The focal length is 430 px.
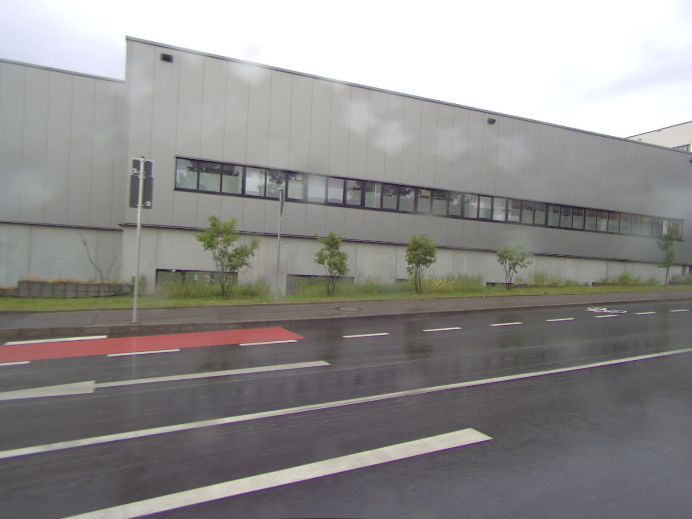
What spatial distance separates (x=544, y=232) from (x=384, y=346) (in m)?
12.2

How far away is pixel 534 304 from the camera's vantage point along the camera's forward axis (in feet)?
44.2

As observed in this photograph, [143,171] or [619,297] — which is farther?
[619,297]

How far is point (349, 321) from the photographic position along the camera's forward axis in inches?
387

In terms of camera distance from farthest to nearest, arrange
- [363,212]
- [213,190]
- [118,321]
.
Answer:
[363,212] > [213,190] > [118,321]

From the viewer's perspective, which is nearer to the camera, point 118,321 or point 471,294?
point 118,321

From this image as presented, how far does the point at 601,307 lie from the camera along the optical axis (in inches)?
533

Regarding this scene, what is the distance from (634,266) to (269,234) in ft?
80.8

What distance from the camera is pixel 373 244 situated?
21.9m

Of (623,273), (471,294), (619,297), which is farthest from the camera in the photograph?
(623,273)

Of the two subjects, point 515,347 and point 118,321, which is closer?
point 118,321

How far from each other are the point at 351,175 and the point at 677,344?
49.9 feet

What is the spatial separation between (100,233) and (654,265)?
3475cm

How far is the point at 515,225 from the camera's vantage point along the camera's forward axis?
25.1m

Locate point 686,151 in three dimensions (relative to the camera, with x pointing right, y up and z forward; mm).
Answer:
(23510, 7180, 30760)

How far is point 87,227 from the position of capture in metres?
21.1

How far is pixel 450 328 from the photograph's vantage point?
9174 millimetres

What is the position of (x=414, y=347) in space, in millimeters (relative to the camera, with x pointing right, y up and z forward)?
(2631, -3244, 16516)

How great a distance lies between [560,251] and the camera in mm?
26537

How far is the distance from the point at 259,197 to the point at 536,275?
15.1 m

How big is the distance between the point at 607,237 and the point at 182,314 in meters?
27.8

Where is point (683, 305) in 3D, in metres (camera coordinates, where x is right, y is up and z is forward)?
(11.45, -1.49, 15.06)

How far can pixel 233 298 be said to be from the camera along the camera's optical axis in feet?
39.2
